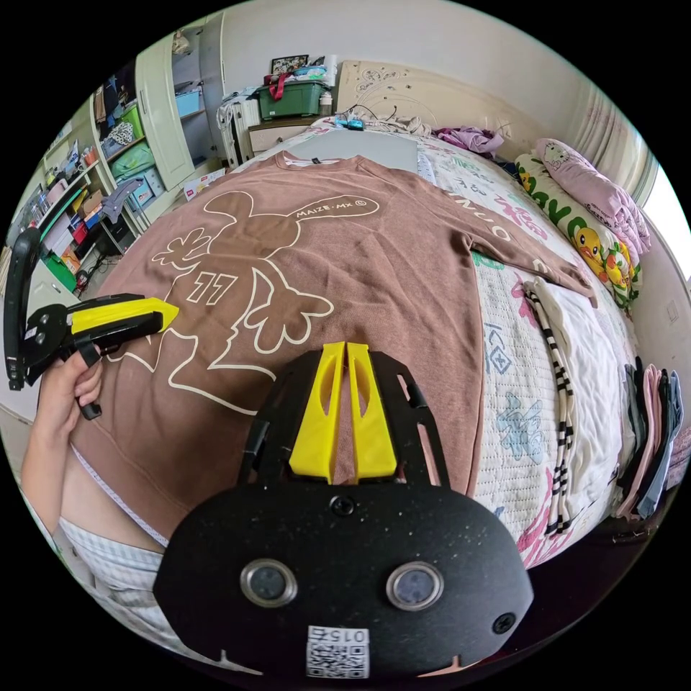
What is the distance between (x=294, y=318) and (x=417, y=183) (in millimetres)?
563

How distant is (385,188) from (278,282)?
0.40 meters

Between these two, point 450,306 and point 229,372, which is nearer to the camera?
point 229,372

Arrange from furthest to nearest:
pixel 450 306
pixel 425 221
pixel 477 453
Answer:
1. pixel 425 221
2. pixel 450 306
3. pixel 477 453

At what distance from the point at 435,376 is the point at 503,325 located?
19.0cm

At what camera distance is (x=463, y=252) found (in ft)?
1.10

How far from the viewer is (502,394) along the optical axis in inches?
9.53

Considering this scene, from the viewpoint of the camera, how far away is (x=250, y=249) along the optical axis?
294mm

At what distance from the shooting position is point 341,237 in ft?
1.03

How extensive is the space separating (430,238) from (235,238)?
1.217 ft

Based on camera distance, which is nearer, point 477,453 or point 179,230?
point 477,453

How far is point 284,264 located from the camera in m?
0.28

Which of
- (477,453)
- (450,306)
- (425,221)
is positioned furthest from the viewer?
(425,221)

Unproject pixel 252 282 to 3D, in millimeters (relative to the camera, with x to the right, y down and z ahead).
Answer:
(-135, -98, 263)

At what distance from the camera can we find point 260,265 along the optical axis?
0.913 ft

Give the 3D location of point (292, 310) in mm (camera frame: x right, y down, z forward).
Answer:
(-68, -51, 248)

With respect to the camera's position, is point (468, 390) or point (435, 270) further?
point (435, 270)

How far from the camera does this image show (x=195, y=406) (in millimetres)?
190

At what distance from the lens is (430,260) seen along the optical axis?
31.3 centimetres

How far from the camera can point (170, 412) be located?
18.2 cm

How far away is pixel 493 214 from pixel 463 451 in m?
0.67

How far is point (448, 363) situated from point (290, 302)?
0.713 ft

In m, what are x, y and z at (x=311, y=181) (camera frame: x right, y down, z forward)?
(-0.091, -0.442, 0.418)
